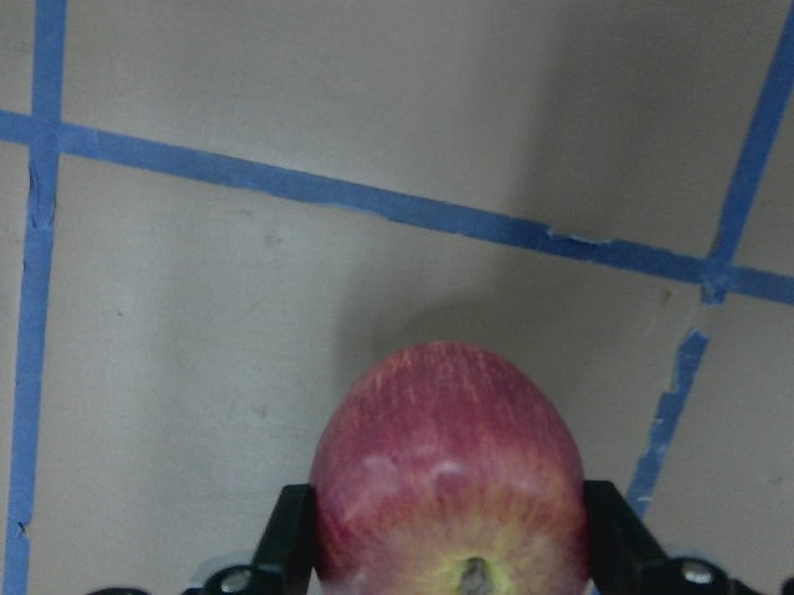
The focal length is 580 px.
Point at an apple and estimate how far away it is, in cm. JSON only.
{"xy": [448, 480], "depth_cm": 13.3}
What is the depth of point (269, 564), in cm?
11.4
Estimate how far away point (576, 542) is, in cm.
13.8
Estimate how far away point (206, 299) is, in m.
0.207
